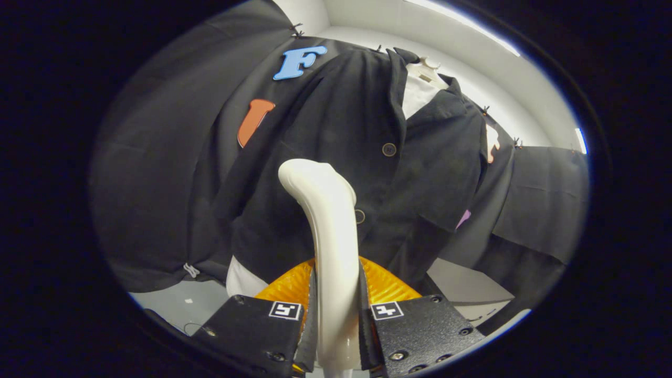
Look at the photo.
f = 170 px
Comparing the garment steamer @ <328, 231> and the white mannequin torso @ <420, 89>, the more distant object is the white mannequin torso.
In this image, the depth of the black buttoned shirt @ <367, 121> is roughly 231 millimeters.
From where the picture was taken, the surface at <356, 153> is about 235 millimeters away.
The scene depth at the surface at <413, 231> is 240 millimeters.
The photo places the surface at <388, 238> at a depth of 240 millimeters.
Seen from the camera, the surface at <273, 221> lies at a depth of 225 millimeters.
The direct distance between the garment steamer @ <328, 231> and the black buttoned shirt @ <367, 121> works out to 198 millimeters.
